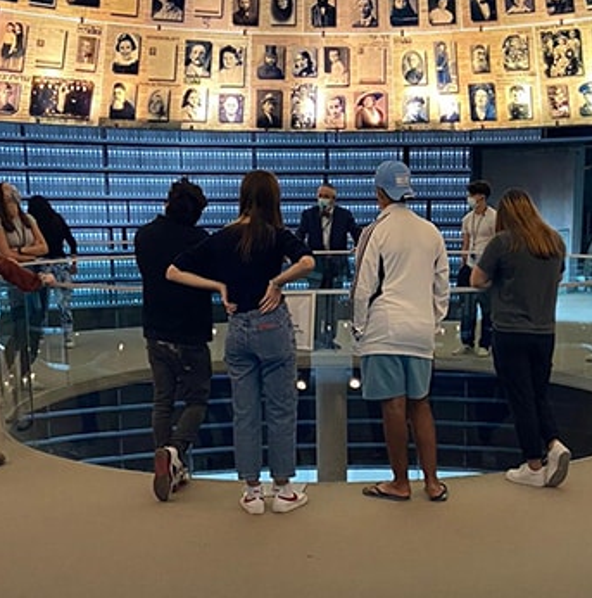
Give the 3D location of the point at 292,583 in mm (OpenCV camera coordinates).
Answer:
(-6, 1092, 3026)

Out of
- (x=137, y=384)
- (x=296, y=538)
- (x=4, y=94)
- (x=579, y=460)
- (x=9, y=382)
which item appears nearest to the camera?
(x=296, y=538)

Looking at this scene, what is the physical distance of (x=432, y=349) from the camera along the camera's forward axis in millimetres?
3642

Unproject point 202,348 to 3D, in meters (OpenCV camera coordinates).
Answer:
(-0.47, 0.25, 4.00)

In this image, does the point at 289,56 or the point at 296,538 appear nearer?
the point at 296,538

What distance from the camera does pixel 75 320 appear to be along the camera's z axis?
6251mm

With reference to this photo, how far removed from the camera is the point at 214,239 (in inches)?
140

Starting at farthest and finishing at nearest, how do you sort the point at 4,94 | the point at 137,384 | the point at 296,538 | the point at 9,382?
the point at 4,94 → the point at 137,384 → the point at 9,382 → the point at 296,538

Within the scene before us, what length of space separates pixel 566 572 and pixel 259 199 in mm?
2049

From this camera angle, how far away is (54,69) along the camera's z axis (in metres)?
10.1

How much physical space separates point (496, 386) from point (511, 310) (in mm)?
2079

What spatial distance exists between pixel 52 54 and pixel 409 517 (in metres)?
8.59

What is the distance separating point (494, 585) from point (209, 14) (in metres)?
9.47

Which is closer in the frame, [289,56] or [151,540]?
[151,540]

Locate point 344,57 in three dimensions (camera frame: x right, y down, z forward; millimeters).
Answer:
(712, -3551, 10911)

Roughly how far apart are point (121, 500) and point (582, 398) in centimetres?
342

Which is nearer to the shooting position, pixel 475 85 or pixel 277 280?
pixel 277 280

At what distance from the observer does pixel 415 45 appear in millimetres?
10736

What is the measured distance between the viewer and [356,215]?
11.1 m

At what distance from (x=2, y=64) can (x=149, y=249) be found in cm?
720

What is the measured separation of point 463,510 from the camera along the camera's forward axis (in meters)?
3.69

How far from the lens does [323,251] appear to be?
26.0 ft

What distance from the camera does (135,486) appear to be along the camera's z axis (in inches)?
167
